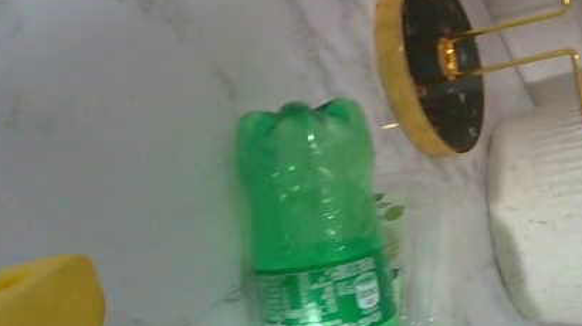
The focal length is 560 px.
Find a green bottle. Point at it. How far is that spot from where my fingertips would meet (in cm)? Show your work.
Where the fingertips would meet: pixel (379, 288), depth ~ 9.5 cm
Green bottle: pixel (305, 159), depth ~ 23.9 cm
Ahead = object depth - fingertip depth = 23.9 - 9.5 = 14.4 cm
Right of the fingertips ~ -3.0 cm
Down from the fingertips ~ -1.1 cm
Total distance = sqrt(ahead**2 + right**2 + down**2) = sqrt(14.4**2 + (-3.0)**2 + (-1.1)**2) = 14.8 cm
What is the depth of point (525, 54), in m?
0.675
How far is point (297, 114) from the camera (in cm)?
24.2
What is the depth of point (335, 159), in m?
0.243
